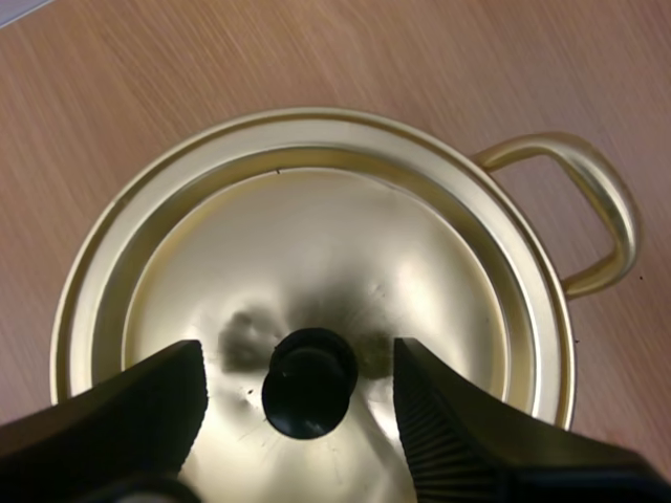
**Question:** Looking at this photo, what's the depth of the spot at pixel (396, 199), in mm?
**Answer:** 141

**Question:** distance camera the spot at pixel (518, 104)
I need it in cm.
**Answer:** 20.0

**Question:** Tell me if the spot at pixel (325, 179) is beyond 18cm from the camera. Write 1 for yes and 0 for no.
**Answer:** 0

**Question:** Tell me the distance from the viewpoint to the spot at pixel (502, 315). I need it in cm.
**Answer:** 13.8

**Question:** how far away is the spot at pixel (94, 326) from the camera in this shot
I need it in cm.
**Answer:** 13.5

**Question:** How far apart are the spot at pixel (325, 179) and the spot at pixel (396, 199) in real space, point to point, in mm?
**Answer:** 26

